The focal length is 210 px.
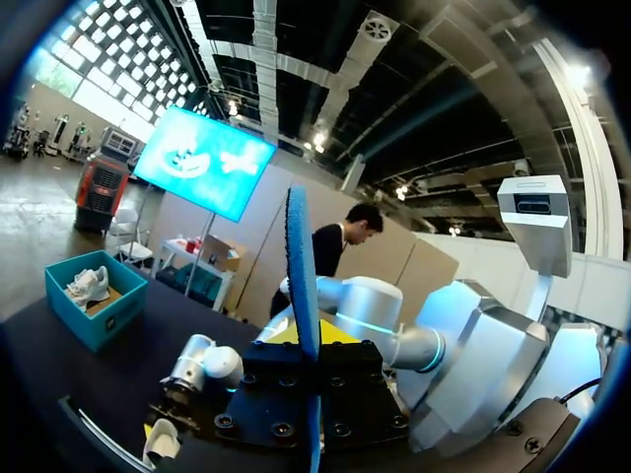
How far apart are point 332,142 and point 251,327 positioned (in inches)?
285.16

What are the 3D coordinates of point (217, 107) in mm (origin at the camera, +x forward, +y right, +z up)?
(6749, -4044, 5593)

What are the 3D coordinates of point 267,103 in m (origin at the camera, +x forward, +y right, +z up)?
(5.937, -1.592, 4.731)

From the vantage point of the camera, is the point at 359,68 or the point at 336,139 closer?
the point at 359,68

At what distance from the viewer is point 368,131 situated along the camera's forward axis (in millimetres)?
5654

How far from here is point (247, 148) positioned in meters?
1.405

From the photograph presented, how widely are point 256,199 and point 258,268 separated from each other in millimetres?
757

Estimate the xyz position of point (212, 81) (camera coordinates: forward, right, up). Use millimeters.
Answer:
(5243, -3694, 5831)

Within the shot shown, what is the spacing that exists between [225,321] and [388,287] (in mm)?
894

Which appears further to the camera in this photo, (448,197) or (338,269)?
(448,197)

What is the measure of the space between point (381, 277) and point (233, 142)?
6.635 feet

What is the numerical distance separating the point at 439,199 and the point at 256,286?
7159 millimetres

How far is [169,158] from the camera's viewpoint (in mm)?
1222

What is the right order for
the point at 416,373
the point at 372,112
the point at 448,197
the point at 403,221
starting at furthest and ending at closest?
the point at 403,221 → the point at 448,197 → the point at 372,112 → the point at 416,373

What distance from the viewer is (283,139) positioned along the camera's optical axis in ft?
24.454

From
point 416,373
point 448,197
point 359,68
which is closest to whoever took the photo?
point 416,373

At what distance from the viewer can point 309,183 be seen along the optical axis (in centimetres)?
220.9

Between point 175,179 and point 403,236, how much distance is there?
7.688ft

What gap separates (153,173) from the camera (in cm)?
120.2

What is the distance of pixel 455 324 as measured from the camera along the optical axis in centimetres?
39.7

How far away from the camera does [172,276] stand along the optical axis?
1.690 metres

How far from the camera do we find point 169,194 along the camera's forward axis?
82.80 inches
